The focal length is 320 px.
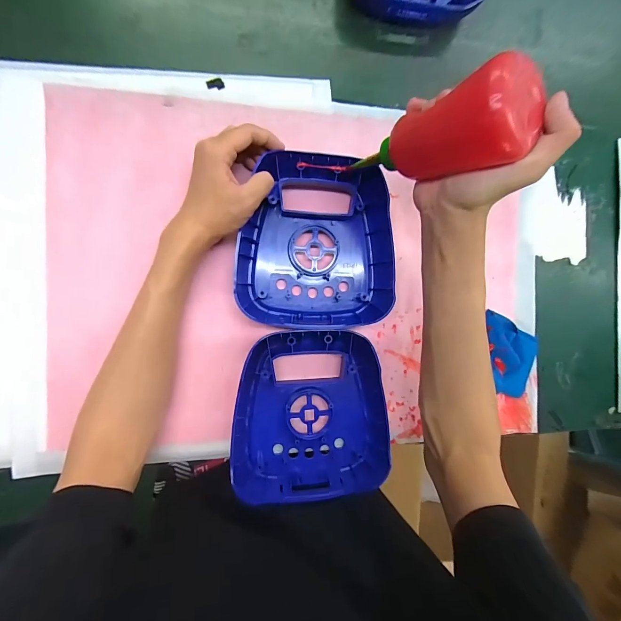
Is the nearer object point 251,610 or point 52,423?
point 251,610

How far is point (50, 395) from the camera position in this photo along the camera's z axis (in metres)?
0.328

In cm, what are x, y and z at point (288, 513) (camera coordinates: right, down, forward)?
(-2.3, 20.7, 33.2)

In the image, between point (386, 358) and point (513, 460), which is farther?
point (513, 460)

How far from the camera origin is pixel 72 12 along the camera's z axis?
57.1cm

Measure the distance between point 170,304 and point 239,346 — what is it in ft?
0.293

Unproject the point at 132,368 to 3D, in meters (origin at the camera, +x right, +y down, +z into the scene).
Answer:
(-0.160, 0.052, 0.293)

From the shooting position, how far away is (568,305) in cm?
42.7

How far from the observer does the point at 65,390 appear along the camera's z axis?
0.331m

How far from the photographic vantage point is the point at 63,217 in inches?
13.04

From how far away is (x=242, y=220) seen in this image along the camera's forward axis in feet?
1.007

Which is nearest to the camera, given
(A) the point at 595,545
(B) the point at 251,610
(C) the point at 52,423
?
(B) the point at 251,610

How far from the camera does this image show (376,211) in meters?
0.353

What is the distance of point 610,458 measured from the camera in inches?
43.17

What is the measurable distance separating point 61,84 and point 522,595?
578 mm

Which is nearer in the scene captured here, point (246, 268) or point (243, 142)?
point (243, 142)

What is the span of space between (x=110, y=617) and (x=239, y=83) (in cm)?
48.3

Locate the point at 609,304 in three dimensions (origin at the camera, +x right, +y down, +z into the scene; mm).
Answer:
(403, -8, 437)

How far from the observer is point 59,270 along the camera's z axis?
0.330m

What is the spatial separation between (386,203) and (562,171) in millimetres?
266

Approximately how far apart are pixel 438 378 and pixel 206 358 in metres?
0.241

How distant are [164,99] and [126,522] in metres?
0.406

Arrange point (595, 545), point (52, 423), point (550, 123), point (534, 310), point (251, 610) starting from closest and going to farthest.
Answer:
point (550, 123) → point (251, 610) → point (52, 423) → point (534, 310) → point (595, 545)
